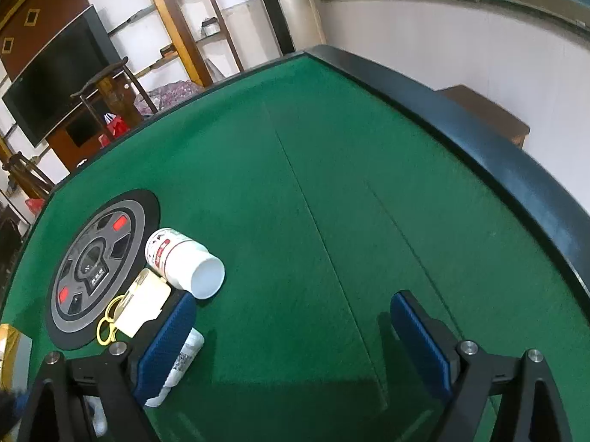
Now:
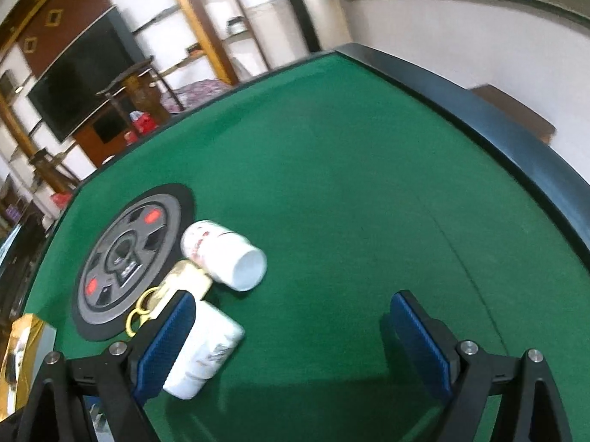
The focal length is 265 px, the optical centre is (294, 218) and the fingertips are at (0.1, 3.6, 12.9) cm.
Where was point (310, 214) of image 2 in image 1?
[270, 221]
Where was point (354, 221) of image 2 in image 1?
[315, 228]
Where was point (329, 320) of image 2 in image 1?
[291, 328]
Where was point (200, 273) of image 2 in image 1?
[161, 281]
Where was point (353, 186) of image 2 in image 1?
[316, 192]
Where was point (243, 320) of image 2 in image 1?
[204, 329]
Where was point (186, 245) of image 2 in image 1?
[149, 253]
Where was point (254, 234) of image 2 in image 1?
[216, 241]
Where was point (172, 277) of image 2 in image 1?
[134, 286]
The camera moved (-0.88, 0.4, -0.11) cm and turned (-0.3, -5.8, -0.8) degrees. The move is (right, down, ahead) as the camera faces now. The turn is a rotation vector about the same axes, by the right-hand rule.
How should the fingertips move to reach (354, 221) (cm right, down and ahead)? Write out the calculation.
Same point in image 1: (315, 228)
Lens distortion: small
With the camera's turn undone = (315, 228) rotated by (0.3, 5.8, 0.8) degrees = (342, 227)
Shift in x = 342 - 354 = -12 px
Pixels from centre = 342 - 294 = 48 px
Depth = (focal length * move right - pixels from centre * move ahead) / shift = (265 * (-0.88) - 48 * (-0.11)) / (-12) = (-233.2 - (-5.28)) / (-12) = -227.92 / (-12) = 19.0 cm
Right of the camera = (x - centre x) * depth / focal length = (354 - 294) * 19.0 / 265 = 4.3 cm
Down from the camera = (y - centre y) * depth / focal length = (221 - 218) * 19.0 / 265 = 0.2 cm
From the fingertips = (right, down, depth) - fingertips = (4.3, 0.2, 19.0) - (0.1, 3.6, 12.9) = (4.2, -3.4, 6.1) cm
Would closing now pinch that exact spot? no
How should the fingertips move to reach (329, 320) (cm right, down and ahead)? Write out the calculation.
Same point in image 1: (291, 328)
Lens distortion: too large to triangulate
Depth: about 14.2 cm
Right of the camera: about 1.9 cm
Down from the camera: about 5.8 cm
From the fingertips = (right, down, depth) - fingertips = (1.9, 5.8, 14.2) - (0.1, 3.6, 12.9) = (1.8, 2.2, 1.3) cm
Would closing now pinch that exact spot? no
